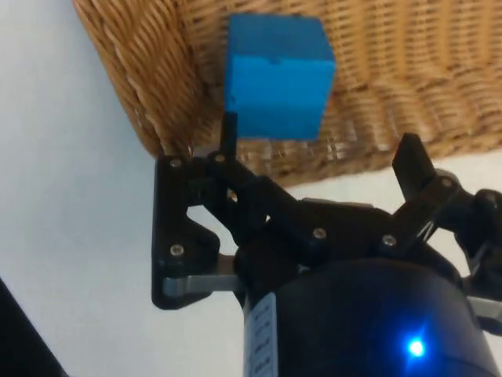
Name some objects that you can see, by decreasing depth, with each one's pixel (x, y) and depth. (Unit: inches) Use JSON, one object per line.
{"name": "brown wicker basket", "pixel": [432, 69], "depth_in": 11.7}
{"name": "blue cube", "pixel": [280, 70], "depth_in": 9.1}

